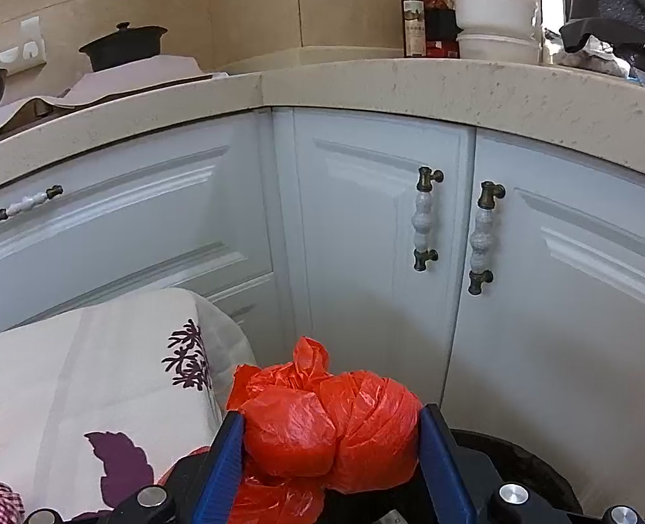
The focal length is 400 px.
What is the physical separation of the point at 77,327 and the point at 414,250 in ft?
1.157

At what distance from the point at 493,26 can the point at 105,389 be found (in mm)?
847

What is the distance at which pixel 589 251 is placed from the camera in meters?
0.287

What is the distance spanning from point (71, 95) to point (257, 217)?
445mm

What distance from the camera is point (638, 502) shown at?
0.259m

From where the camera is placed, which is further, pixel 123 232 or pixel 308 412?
pixel 123 232

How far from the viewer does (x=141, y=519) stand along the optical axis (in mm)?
59

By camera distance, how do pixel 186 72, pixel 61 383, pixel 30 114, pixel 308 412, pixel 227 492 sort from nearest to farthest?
pixel 227 492, pixel 308 412, pixel 61 383, pixel 30 114, pixel 186 72

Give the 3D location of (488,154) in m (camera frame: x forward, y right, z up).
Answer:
(0.350, 0.159, 0.108)

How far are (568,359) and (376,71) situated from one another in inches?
14.19

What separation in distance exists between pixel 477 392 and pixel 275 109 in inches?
21.45

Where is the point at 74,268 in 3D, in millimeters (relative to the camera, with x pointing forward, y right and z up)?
(545, -396, 4)

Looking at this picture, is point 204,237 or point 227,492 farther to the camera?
point 204,237

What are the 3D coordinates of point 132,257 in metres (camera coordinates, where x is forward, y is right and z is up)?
(0.605, -0.314, 0.016)

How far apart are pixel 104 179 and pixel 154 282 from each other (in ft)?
0.666

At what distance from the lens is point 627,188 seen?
238 millimetres

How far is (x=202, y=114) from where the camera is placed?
22.68 inches

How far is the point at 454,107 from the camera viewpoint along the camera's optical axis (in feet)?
1.090

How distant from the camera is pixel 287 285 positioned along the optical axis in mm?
817

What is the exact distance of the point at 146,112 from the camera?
522mm

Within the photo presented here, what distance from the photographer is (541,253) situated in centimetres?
33.2

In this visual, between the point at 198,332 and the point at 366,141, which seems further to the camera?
the point at 366,141

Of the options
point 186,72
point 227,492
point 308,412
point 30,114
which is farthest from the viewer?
point 186,72
